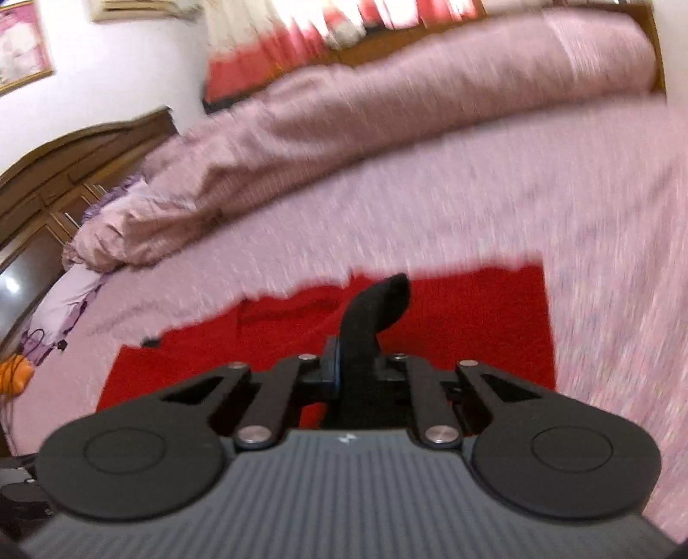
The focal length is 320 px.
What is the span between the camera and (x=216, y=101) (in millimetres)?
2150

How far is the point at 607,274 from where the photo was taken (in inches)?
7.06

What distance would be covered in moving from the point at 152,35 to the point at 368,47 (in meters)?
1.669

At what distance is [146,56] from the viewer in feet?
5.252

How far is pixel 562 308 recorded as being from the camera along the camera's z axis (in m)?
0.183

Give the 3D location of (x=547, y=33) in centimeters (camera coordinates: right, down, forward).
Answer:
(42.3, -48.9, 44.6)

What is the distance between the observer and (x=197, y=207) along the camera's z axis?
0.601 m

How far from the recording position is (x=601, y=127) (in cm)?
34.7

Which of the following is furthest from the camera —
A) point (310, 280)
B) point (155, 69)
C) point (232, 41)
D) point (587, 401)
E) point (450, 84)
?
point (232, 41)

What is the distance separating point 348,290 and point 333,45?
94.47 inches

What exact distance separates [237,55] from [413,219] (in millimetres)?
2521

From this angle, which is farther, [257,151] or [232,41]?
[232,41]

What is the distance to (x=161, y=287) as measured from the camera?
516 mm

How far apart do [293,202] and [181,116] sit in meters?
2.053

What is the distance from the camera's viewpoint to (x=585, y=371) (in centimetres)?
14.3

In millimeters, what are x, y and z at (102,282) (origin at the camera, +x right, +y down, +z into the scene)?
(-747, 58, 758)

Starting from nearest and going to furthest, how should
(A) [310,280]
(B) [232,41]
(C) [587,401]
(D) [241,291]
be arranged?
(C) [587,401], (A) [310,280], (D) [241,291], (B) [232,41]

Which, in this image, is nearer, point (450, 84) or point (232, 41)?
point (450, 84)

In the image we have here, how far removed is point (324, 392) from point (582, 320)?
0.178m

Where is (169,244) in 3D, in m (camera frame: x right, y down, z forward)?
(-0.398, -0.042, 0.634)

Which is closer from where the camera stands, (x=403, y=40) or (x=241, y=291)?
(x=241, y=291)

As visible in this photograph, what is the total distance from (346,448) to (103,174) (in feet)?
5.902

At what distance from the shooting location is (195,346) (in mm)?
304
